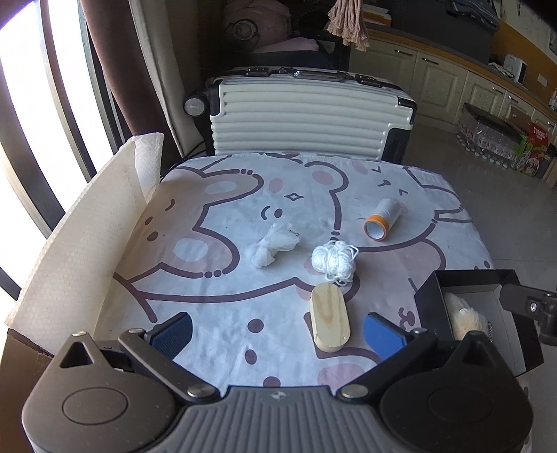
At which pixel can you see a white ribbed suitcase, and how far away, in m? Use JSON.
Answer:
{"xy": [306, 115], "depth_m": 0.516}

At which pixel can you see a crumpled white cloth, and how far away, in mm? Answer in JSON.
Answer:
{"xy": [273, 244], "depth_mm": 377}

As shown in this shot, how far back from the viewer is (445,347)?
3.18 inches

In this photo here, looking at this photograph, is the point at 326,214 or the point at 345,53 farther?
the point at 345,53

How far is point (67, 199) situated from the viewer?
383mm

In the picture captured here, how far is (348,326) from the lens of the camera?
1.020 feet

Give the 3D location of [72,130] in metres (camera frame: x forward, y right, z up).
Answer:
(0.344, -0.400, 0.242)

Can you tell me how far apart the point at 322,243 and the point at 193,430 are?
1.297ft

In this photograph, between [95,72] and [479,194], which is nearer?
[95,72]

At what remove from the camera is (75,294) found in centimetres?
28.6

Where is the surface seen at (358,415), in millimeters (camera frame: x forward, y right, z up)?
(50, 19, -38)

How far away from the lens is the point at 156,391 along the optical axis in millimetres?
57

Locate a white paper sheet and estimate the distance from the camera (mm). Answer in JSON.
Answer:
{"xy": [80, 237], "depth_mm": 297}

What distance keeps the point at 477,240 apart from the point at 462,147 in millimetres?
1094

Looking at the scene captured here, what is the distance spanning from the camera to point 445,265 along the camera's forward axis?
39.7 cm

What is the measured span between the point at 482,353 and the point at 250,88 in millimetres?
571

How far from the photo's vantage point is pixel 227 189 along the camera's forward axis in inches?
20.36

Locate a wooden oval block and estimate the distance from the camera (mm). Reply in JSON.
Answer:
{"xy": [329, 319], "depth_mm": 316}

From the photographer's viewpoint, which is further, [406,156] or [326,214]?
[406,156]

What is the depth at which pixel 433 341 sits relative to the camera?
0.266 feet

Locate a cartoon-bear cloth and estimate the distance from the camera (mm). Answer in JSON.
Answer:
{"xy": [244, 307], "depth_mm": 354}

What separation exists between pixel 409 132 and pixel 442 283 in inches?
15.86
